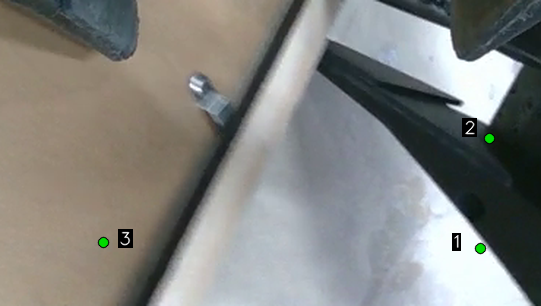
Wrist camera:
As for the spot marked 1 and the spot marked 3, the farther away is the spot marked 1.
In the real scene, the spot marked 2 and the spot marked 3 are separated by 12.3 cm, point to point.
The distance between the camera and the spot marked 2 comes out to 20.3 cm.
